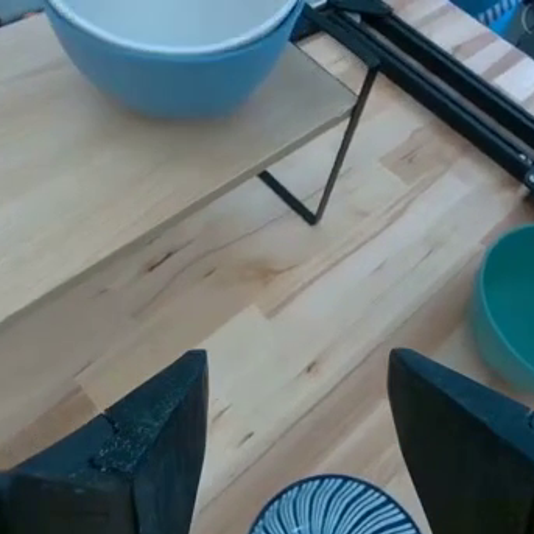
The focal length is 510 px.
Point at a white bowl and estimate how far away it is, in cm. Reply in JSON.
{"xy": [153, 25], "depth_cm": 31.8}
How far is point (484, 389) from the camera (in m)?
0.084
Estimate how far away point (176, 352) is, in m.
0.413
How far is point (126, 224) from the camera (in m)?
0.289
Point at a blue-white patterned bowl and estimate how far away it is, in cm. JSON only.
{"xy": [330, 520], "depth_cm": 33.9}
